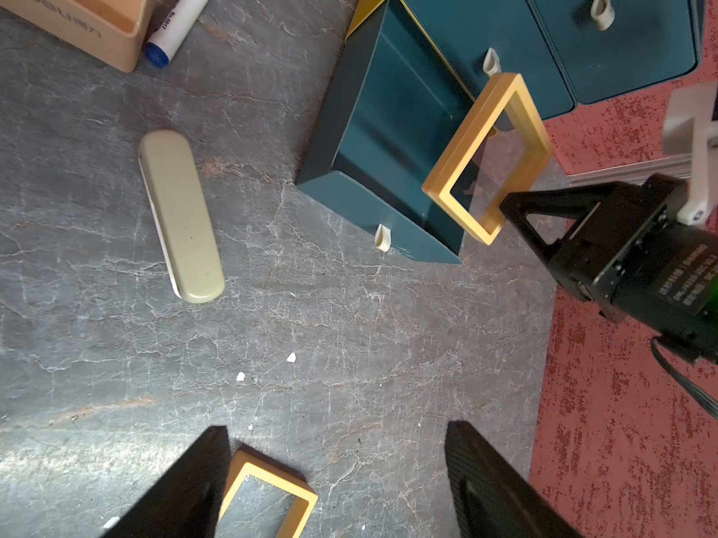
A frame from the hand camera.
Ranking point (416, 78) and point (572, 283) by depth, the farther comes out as point (416, 78).
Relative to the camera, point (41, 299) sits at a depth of 17 cm.
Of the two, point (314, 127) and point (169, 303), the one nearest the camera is point (169, 303).
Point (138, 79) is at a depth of 20 cm.
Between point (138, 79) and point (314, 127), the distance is 14 cm.
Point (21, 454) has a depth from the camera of 17 cm.
